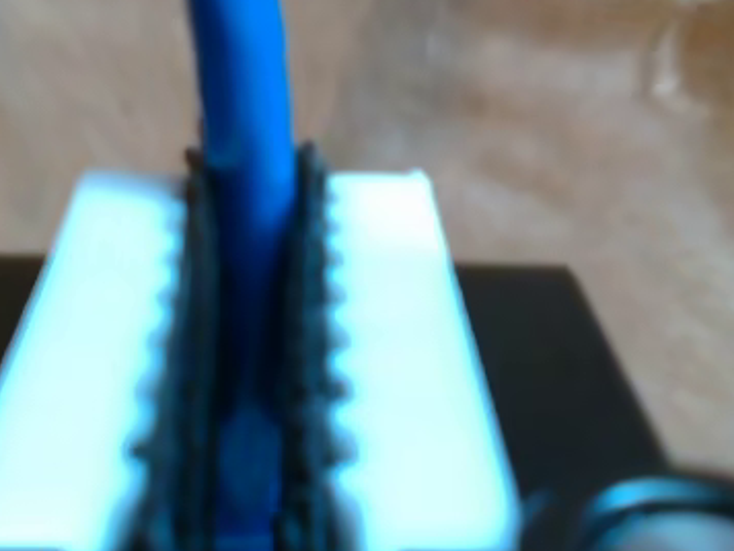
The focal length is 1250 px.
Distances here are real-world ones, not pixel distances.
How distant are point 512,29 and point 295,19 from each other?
0.085 feet

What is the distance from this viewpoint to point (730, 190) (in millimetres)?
159

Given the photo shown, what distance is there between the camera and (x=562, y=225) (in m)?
0.160

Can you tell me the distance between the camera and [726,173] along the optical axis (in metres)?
0.158

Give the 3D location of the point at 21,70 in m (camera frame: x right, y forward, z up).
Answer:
(-0.042, 0.150, 0.025)

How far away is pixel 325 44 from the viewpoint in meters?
0.149

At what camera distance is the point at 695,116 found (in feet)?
0.507

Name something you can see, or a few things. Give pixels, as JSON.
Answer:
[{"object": "cable", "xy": [229, 31]}]

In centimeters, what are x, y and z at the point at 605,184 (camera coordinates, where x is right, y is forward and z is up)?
(3.0, 15.8, 1.1)

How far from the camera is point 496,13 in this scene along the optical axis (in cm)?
14.8

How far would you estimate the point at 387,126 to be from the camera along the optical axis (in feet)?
0.504

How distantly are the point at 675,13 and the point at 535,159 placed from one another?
24mm

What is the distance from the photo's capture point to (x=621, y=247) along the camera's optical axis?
0.162 metres

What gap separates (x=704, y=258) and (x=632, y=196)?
0.51 inches
